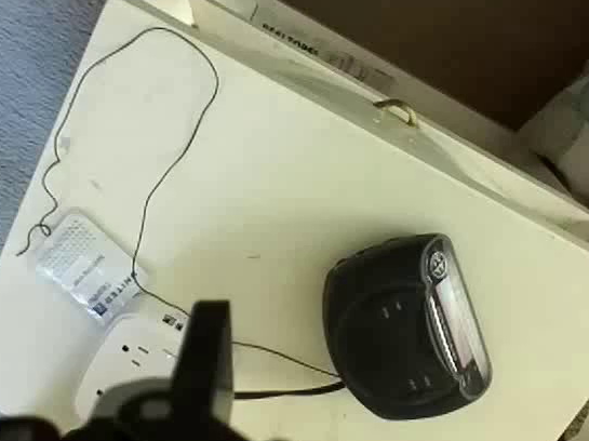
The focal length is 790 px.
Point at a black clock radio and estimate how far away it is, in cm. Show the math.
Position in the image: (403, 333)
Edges: (375, 245), (427, 416)
Size in pixels = sqrt((427 - 375)^2 + (416 - 245)^2) = 179 px
Real size ≈ 13.3 cm
Distance from the camera = focal length * real size / size in pixels = 790 * 13.3 / 179 = 58.7 cm
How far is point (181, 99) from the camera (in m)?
0.57
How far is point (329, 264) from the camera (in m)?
0.60
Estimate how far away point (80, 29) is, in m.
1.24
